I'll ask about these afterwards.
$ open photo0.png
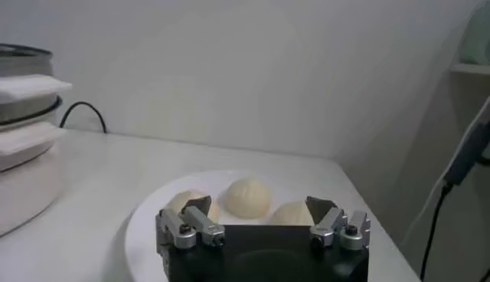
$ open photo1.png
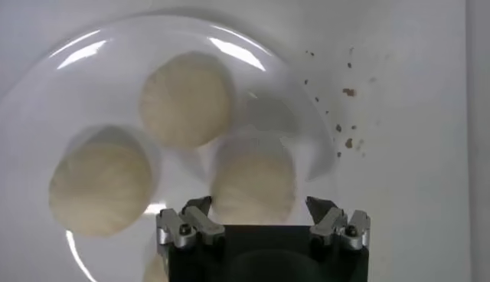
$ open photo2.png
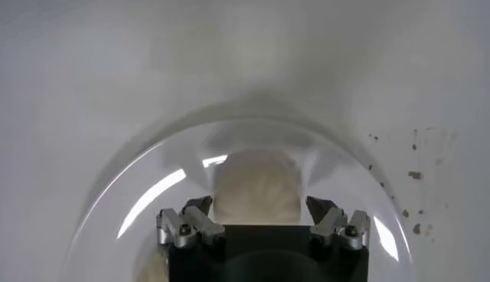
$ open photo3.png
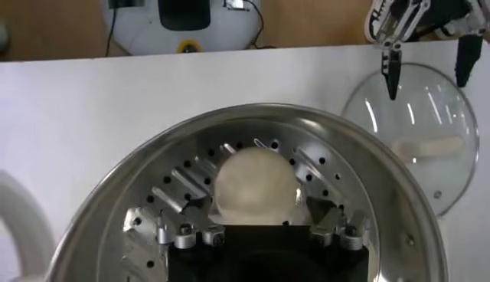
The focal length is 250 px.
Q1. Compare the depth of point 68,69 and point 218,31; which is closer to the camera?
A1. Of point 68,69 and point 218,31, the lower depth value goes to point 68,69.

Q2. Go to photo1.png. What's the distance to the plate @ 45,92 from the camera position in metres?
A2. The distance between the camera and the plate @ 45,92 comes out to 0.216 meters.

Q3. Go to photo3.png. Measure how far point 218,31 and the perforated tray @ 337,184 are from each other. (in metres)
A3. The distance of point 218,31 from the perforated tray @ 337,184 is about 0.791 meters.

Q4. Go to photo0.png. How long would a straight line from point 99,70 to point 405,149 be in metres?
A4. The segment joining point 99,70 and point 405,149 has a length of 0.754 meters.

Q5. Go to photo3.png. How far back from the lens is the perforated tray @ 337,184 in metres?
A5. The depth of the perforated tray @ 337,184 is 0.265 meters.

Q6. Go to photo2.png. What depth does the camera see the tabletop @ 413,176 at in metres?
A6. Measured from the camera, the tabletop @ 413,176 is 0.258 meters away.

